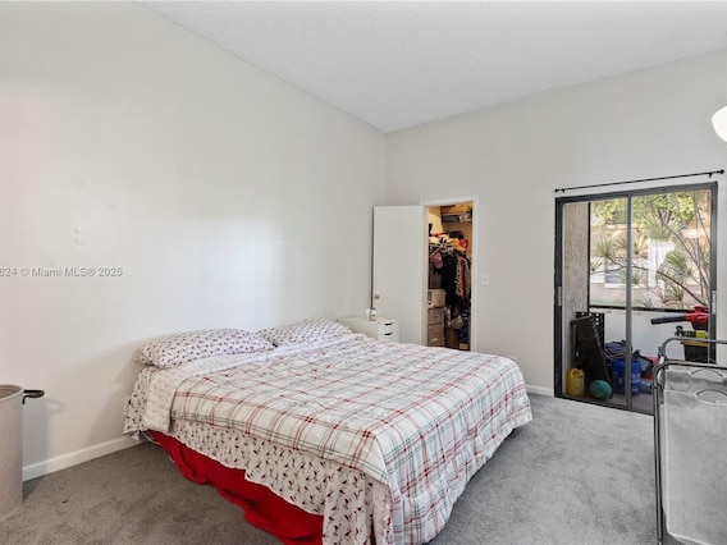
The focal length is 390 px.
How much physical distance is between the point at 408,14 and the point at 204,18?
1.50m

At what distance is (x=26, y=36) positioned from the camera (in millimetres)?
2326

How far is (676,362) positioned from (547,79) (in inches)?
118

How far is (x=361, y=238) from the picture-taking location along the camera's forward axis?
4.81m

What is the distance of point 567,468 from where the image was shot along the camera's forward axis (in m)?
2.41

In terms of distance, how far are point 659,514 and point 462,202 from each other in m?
3.37

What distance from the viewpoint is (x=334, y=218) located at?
14.5ft

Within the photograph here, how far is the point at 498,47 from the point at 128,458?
4.05 m

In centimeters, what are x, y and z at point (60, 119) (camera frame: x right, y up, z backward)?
(-186, 94, -244)

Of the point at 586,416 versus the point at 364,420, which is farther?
the point at 586,416

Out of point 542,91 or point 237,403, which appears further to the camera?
point 542,91

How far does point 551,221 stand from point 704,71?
1.63 meters

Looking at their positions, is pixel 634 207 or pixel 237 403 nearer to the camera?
pixel 237 403

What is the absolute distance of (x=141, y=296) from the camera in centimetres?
280

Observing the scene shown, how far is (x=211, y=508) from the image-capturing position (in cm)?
201

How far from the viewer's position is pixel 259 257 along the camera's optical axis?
360 centimetres

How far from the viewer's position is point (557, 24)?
9.40ft

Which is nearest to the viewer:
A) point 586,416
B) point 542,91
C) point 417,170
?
point 586,416

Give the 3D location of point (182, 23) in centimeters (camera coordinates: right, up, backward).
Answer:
(-137, 188, -298)

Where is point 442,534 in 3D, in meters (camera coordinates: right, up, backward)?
(0.37, -1.22, -1.83)

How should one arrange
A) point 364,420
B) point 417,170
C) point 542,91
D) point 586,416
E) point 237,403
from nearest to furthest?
point 364,420 < point 237,403 < point 586,416 < point 542,91 < point 417,170

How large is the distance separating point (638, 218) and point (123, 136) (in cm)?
422

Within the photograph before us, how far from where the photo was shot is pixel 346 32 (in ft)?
9.89
